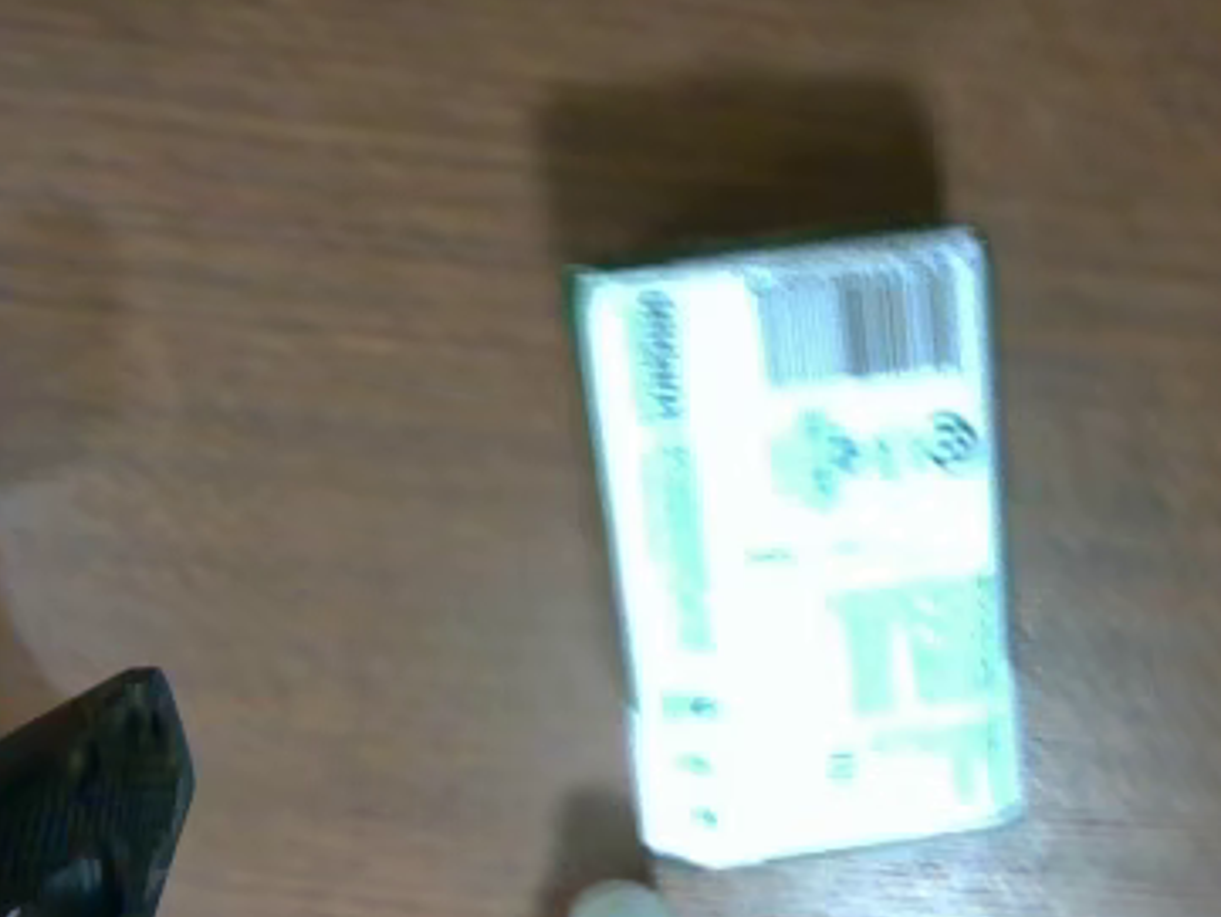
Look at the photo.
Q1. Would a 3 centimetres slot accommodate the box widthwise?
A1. No.

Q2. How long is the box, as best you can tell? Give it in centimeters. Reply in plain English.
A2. 8.5 centimetres or so.

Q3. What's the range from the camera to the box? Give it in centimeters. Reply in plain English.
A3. I'd estimate 14.3 centimetres.

